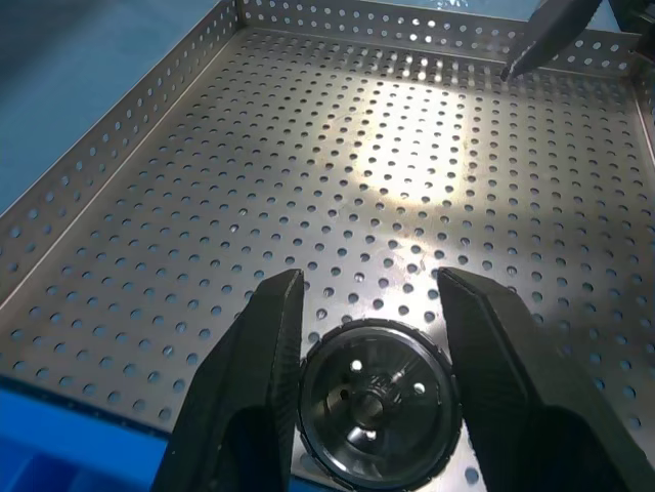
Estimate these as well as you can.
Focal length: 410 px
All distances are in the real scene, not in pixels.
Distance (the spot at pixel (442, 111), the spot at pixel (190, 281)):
248 millimeters
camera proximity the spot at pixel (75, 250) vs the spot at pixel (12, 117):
The spot at pixel (75, 250)
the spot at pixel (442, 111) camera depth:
341 millimeters
